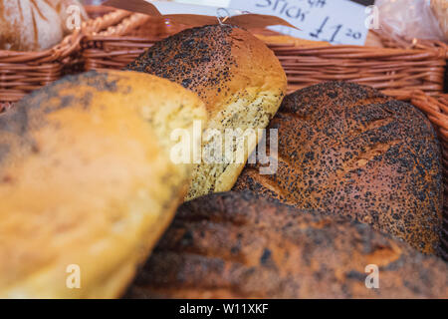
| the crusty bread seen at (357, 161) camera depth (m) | 0.370 |
